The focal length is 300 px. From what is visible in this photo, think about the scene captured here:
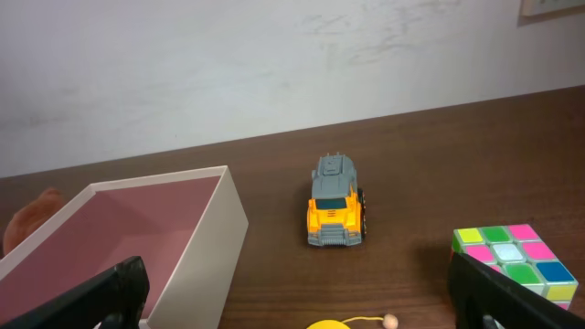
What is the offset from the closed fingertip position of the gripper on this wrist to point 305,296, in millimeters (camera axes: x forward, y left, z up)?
(189, -16, -93)

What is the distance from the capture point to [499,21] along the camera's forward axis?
0.505 meters

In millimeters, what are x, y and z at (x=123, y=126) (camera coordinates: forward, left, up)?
(666, 375, 83)

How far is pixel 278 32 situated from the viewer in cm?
54.6

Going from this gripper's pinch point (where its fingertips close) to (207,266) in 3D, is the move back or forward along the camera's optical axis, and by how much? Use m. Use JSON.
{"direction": "forward", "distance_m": 0.170}

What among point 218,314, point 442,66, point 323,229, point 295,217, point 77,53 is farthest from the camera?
point 77,53

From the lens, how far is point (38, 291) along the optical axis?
11.21 inches

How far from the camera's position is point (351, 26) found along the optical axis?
0.531 metres

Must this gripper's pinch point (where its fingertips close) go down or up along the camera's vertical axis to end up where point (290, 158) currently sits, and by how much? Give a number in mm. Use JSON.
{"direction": "up", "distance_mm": 43}

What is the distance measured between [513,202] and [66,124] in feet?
2.782

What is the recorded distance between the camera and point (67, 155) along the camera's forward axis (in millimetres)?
714

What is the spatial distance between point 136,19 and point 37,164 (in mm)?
471

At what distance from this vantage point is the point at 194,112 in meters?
0.638

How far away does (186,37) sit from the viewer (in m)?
0.562

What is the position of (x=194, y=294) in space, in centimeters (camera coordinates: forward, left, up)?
(23.7, 7.7, -10.6)

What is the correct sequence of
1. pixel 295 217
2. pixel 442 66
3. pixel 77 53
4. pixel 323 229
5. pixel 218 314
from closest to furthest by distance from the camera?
pixel 218 314, pixel 323 229, pixel 295 217, pixel 442 66, pixel 77 53

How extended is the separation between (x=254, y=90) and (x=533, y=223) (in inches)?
19.26

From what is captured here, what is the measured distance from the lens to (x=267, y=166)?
518mm

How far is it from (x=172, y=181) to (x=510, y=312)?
36.3 centimetres

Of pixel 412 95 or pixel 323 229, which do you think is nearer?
pixel 323 229

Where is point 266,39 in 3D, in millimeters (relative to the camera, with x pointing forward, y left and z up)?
(554, 44, 231)

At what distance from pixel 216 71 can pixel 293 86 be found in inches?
6.20

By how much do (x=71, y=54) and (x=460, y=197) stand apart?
736mm

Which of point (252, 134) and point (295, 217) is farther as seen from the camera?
point (252, 134)

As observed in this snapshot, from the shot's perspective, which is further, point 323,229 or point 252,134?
point 252,134

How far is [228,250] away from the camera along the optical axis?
317 millimetres

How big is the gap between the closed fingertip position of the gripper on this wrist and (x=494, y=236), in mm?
213
